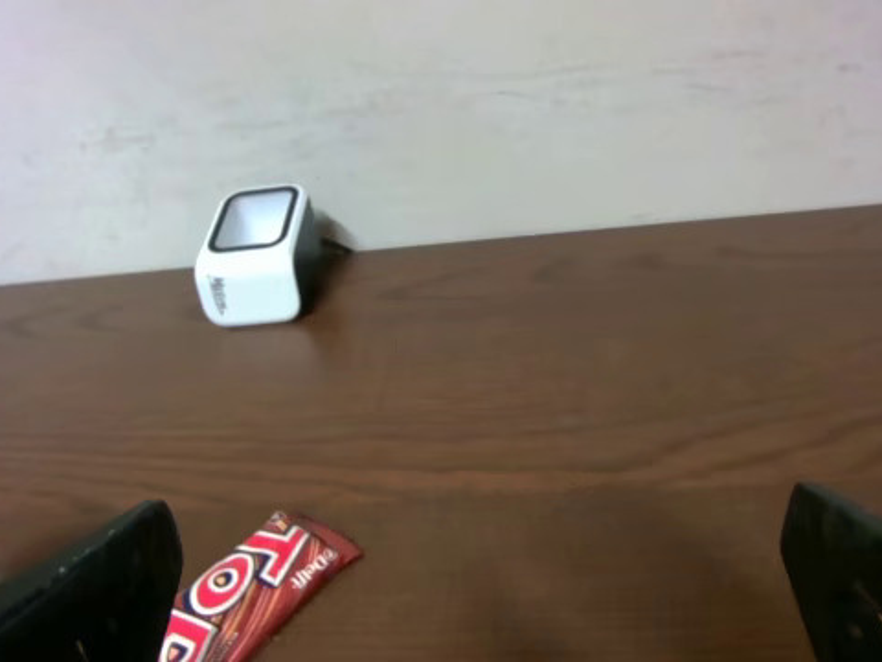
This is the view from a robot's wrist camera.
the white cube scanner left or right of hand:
left
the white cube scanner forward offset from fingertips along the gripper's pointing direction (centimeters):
37.8
